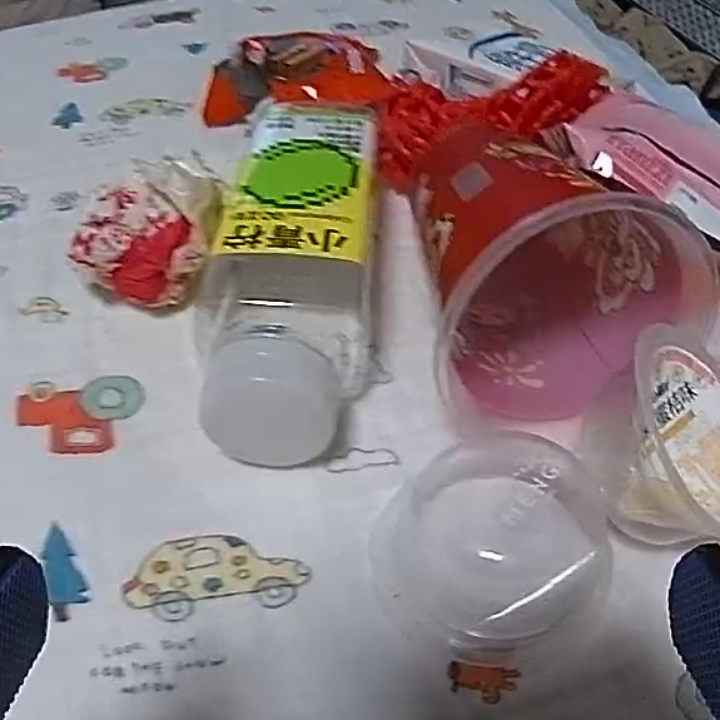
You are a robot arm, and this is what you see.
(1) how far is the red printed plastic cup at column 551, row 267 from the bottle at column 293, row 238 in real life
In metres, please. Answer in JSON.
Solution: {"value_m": 0.103}
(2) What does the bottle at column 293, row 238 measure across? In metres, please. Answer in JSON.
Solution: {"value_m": 0.055}
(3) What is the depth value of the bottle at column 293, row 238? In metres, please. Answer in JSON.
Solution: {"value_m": 0.248}
